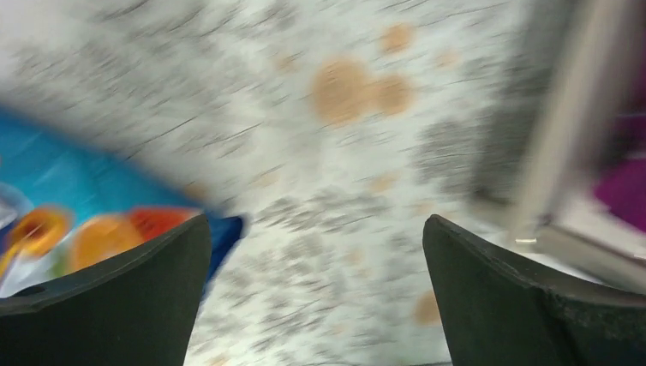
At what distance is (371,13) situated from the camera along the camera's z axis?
0.24 m

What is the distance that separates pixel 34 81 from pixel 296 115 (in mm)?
145

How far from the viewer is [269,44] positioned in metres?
0.23

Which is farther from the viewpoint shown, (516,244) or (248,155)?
(516,244)

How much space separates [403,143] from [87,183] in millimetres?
209

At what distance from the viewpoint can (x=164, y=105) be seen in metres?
0.21

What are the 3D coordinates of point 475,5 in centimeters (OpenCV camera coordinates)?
(11.2, -13.0, 27.0)

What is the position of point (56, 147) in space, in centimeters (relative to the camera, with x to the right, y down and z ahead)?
(-13.9, -1.9, 18.9)

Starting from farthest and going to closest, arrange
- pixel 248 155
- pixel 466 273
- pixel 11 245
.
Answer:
pixel 248 155
pixel 11 245
pixel 466 273

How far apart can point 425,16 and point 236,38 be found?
0.13 meters

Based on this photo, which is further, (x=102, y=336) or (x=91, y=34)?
(x=91, y=34)

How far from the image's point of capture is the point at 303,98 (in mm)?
244

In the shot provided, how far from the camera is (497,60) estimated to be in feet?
0.95

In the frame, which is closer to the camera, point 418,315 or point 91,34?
point 91,34

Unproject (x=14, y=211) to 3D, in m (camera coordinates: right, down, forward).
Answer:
(-0.157, 0.014, 0.184)

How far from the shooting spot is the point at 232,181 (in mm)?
244

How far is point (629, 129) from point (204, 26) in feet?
0.91

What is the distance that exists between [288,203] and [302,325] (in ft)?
0.35

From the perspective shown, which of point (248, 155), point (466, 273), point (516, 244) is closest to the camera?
point (466, 273)

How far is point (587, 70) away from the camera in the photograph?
0.24 m

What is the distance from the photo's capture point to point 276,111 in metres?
0.24

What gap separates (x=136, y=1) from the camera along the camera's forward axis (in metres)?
0.20

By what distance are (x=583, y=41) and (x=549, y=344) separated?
251 millimetres
